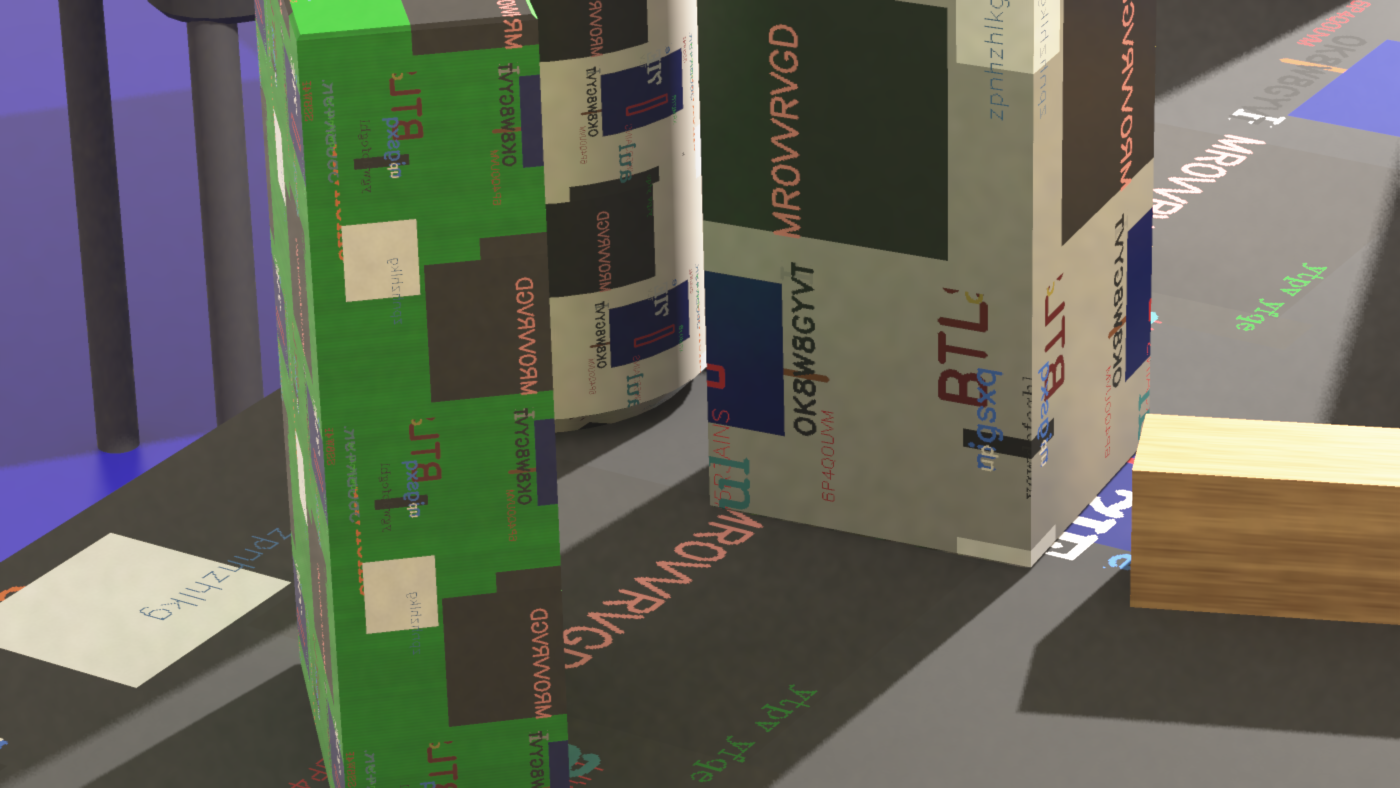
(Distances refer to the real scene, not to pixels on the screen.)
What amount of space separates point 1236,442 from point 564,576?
0.141 metres

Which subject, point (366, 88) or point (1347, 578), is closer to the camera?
point (366, 88)

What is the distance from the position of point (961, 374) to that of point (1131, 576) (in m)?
0.054

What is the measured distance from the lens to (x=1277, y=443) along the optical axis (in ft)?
3.099

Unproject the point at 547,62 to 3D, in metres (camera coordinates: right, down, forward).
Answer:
(-0.032, -0.070, 0.987)

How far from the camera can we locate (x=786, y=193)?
0.954m

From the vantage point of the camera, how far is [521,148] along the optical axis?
2.639 feet

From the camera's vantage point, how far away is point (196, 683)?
92.8 cm

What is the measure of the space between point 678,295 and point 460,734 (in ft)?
0.654

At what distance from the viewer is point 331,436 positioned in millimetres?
820

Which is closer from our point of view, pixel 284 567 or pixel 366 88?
pixel 366 88

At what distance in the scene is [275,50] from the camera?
2.745 ft

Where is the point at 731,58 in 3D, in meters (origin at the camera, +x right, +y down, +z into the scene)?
(0.006, -0.068, 0.947)

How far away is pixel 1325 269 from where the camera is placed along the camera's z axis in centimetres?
110.0

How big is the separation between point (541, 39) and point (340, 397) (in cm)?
18.6

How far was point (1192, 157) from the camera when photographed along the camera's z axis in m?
1.166

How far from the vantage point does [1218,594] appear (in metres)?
0.943

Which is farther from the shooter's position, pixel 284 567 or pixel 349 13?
pixel 284 567

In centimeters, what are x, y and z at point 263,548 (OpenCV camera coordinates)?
(-9.2, 3.2, 98.2)

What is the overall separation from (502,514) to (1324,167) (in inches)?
15.12

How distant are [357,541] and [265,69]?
96 mm
